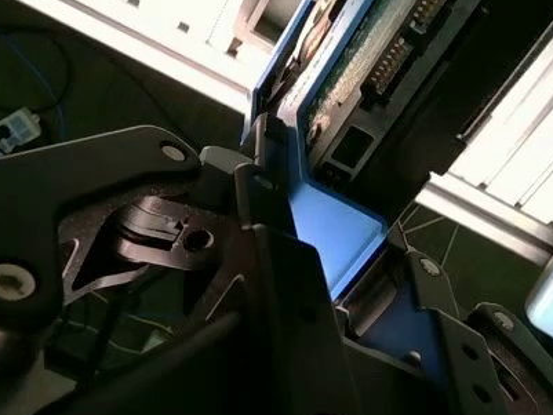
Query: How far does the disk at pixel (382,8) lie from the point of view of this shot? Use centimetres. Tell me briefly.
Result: Estimated at 13.6 cm.
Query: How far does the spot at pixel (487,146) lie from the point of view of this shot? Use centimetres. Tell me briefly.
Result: Estimated at 45.3 cm.
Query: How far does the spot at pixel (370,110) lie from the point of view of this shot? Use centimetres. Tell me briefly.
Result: Estimated at 12.5 cm.
